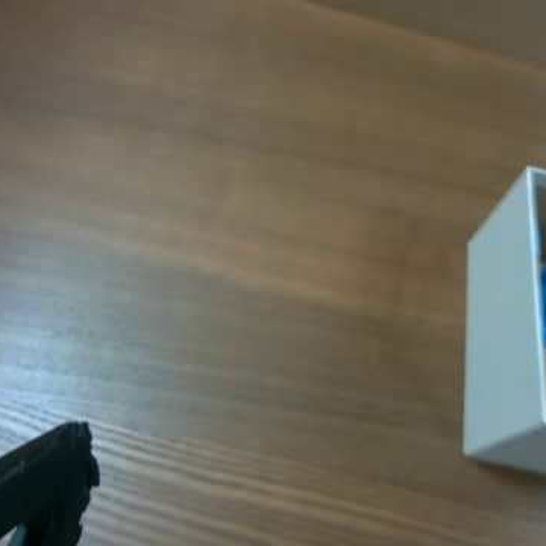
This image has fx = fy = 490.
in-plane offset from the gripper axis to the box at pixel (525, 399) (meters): right: 0.109, then down: 0.114
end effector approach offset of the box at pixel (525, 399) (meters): 0.147
